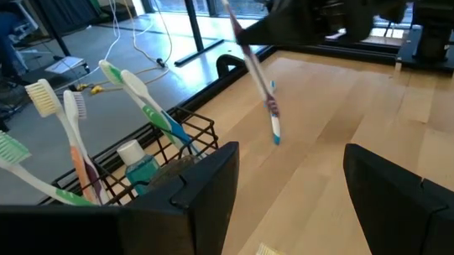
### If this photo were rotated 180 degrees, would the white-headed toothbrush at (13, 153) end up left of centre?
no

### To look directly at the basket at (147, 140), should a person facing the camera head-on turn left or right?
right

